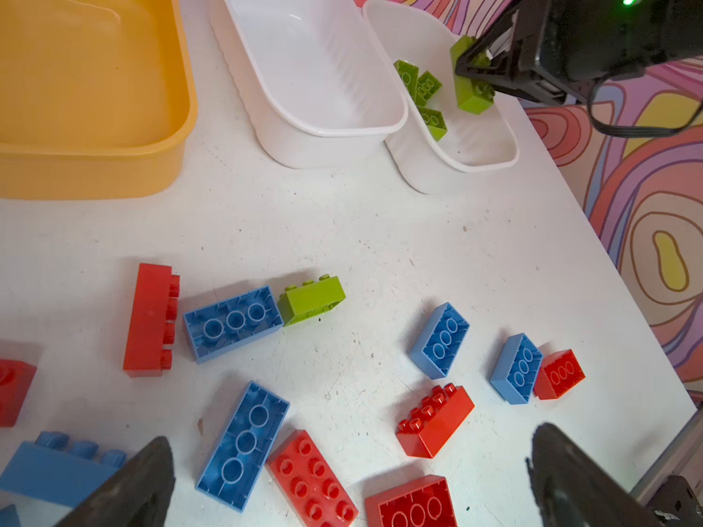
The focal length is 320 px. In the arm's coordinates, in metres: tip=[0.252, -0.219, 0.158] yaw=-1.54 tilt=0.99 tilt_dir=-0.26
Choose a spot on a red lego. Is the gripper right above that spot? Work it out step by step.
Red lego: at (312, 488)
Where the gripper would land: (239, 452)
Gap right in the picture ~ 0.050 m
Gap up in the picture ~ -0.020 m
Picture right, in the arm's axes = (cos(yaw), sin(yaw)) = (cos(-1.54), sin(-1.54)) = (0.031, -1.000)
Picture up, in the arm's axes = (-sin(yaw), cos(yaw)) = (1.000, 0.031)
Move = gap right * picture right + gap up * picture up = 0.050 * (0.031, -1.000) + (-0.020) * (1.000, 0.031) = (-0.018, -0.051) m
Goal = tip + move = (0.252, -0.219) + (-0.018, -0.051) = (0.234, -0.270) m
Length of the move = sqrt((-0.018)**2 + (-0.051)**2) = 0.054 m
Lined up (within 0.02 m)? 0.054 >= 0.02, so no
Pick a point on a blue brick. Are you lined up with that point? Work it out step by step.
Blue brick: at (234, 466)
Where the gripper would land: (239, 452)
Gap right in the picture ~ -0.001 m
Gap up in the picture ~ -0.007 m
Picture right, in the arm's axes = (cos(yaw), sin(yaw)) = (cos(-1.54), sin(-1.54)) = (0.031, -1.000)
Picture up, in the arm's axes = (-sin(yaw), cos(yaw)) = (1.000, 0.031)
Move = gap right * picture right + gap up * picture up = -0.001 * (0.031, -1.000) + (-0.007) * (1.000, 0.031) = (-0.007, 0.001) m
Goal = tip + move = (0.252, -0.219) + (-0.007, 0.001) = (0.245, -0.218) m
Length of the move = sqrt((-0.007)**2 + 0.001**2) = 0.007 m
Lined up (within 0.02 m)? 0.007 < 0.02, so yes
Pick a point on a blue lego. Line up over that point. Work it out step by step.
Blue lego: at (437, 345)
Where the gripper would land: (239, 452)
Gap right in the picture ~ 0.169 m
Gap up in the picture ~ 0.080 m
Picture right, in the arm's axes = (cos(yaw), sin(yaw)) = (cos(-1.54), sin(-1.54)) = (0.031, -1.000)
Picture up, in the arm's axes = (-sin(yaw), cos(yaw)) = (1.000, 0.031)
Move = gap right * picture right + gap up * picture up = 0.169 * (0.031, -1.000) + 0.080 * (1.000, 0.031) = (0.085, -0.167) m
Goal = tip + move = (0.252, -0.219) + (0.085, -0.167) = (0.337, -0.386) m
Length of the move = sqrt(0.085**2 + (-0.167)**2) = 0.187 m
Already lined up (within 0.02 m)? 0.187 >= 0.02, so no
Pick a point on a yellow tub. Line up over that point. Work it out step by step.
Yellow tub: at (42, 95)
Where the gripper would land: (239, 452)
Gap right in the picture ~ -0.179 m
Gap up in the picture ~ 0.237 m
Picture right, in the arm's axes = (cos(yaw), sin(yaw)) = (cos(-1.54), sin(-1.54)) = (0.031, -1.000)
Picture up, in the arm's axes = (-sin(yaw), cos(yaw)) = (1.000, 0.031)
Move = gap right * picture right + gap up * picture up = -0.179 * (0.031, -1.000) + 0.237 * (1.000, 0.031) = (0.231, 0.186) m
Goal = tip + move = (0.252, -0.219) + (0.231, 0.186) = (0.483, -0.033) m
Length of the move = sqrt(0.231**2 + 0.186**2) = 0.297 m
Already lined up (within 0.02 m)? 0.297 >= 0.02, so no
